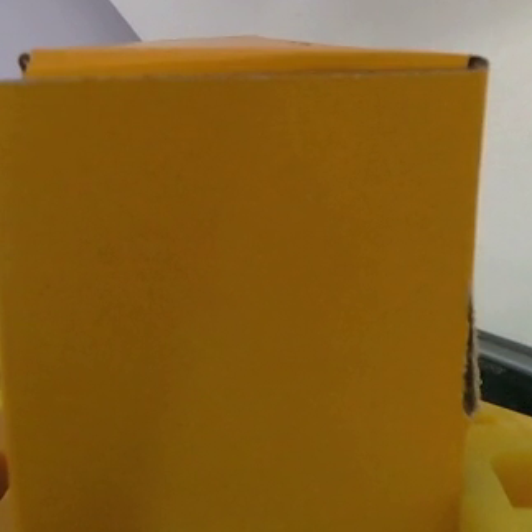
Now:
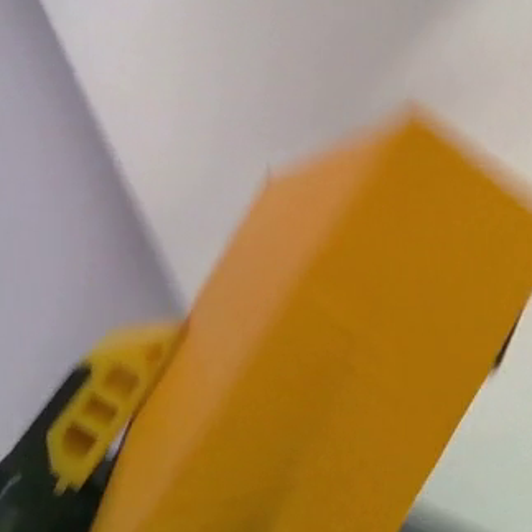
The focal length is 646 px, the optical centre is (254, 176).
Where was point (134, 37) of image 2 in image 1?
out of view
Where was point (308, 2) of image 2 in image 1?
out of view
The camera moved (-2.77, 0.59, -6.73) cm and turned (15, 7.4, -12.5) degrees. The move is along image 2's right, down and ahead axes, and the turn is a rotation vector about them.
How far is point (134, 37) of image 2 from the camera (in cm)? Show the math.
Match in image 1: out of view, so can't triangulate
Depth ≈ 56.3 cm
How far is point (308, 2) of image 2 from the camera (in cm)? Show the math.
Match in image 1: out of view, so can't triangulate
Depth ≈ 35.3 cm
